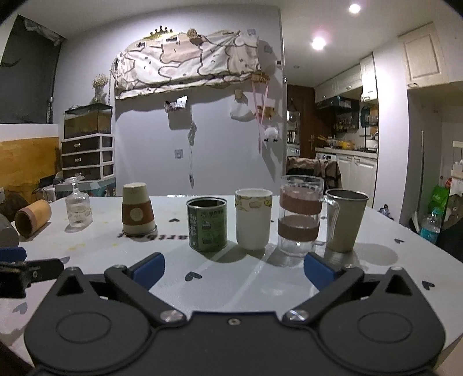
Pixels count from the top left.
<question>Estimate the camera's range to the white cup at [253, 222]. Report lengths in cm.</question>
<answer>34.9</answer>
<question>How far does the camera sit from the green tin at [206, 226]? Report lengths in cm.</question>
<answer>35.3</answer>
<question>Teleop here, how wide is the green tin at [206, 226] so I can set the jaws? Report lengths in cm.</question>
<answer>6.6</answer>
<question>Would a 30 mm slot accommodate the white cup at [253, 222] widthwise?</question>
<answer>No</answer>
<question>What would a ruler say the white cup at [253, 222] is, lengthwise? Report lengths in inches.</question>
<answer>4.2</answer>
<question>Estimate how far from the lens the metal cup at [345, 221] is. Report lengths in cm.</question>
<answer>31.9</answer>
